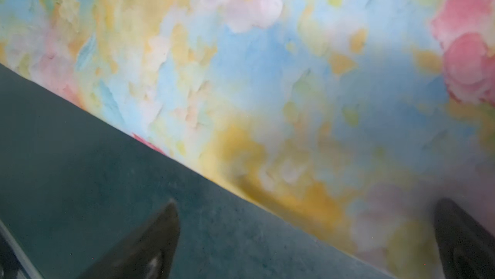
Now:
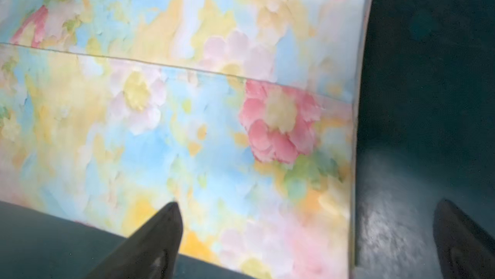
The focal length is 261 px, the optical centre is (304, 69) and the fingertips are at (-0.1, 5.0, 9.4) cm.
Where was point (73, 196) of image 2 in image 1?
[139, 102]
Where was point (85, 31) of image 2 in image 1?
out of view
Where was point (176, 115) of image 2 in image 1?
[312, 9]
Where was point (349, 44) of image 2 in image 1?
out of view
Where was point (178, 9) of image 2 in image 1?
out of view
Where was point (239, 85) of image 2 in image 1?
out of view
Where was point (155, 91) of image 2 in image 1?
out of view
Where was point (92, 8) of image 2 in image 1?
out of view
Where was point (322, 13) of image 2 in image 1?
out of view
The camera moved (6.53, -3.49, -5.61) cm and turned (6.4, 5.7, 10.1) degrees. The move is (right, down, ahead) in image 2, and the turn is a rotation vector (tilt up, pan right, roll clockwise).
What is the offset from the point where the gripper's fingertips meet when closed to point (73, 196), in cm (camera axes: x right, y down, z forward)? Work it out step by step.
In image 1: (139, 102)
Lens distortion: small
Corrected for the turn = (139, 102) rotated by (-6.4, -5.7, -10.1) degrees = (107, 170)
Disparity in x = 107 - 73 = 34 px
Pixels from centre = 107 - 304 = -197 px
Depth = (focal length · move right - pixels from centre · move ahead) / disparity = (261 · 6.53 - (-197) · (-5.61)) / 34 = (1704.33 - 1105.17) / 34 = 599.16 / 34 = 17.6 cm
Right of the camera ≈ -15.8 cm
Down from the camera ≈ 8.1 cm
Offset = (right, down, depth) - fingertips = (-15.8, 8.1, 17.6) - (-0.1, 5.0, 9.4) = (-15.7, 3.1, 8.2) cm
Would the fingertips close on that exact spot? no
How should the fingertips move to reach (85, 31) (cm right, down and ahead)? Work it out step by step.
In image 1: out of view, so can't triangulate
Depth ≈ 17.1 cm
Right of the camera ≈ -14.5 cm
Down from the camera ≈ -2.4 cm
Offset = (right, down, depth) - fingertips = (-14.5, -2.4, 17.1) - (-0.1, 5.0, 9.4) = (-14.4, -7.4, 7.7) cm
Would the fingertips close on that exact spot? no
